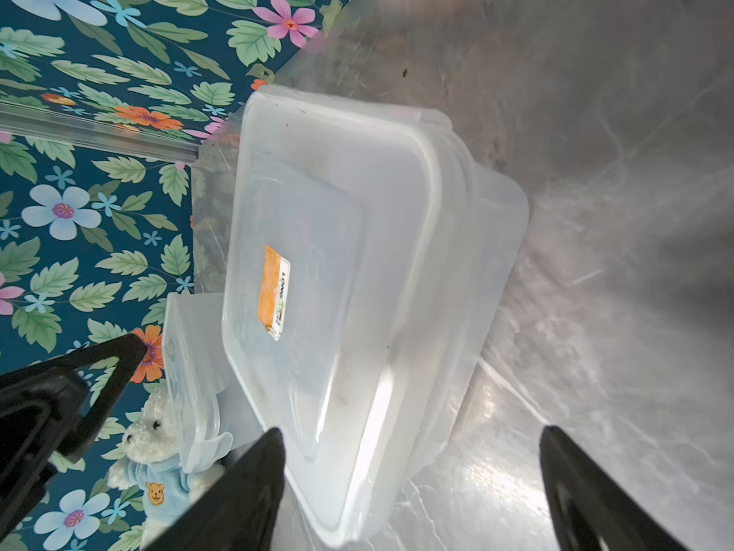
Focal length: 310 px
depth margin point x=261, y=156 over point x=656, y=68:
8.4 cm
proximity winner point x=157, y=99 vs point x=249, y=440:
point x=249, y=440
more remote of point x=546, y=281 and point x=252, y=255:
point x=252, y=255
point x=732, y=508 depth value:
9.4 cm
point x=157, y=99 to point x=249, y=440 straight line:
46.1 cm
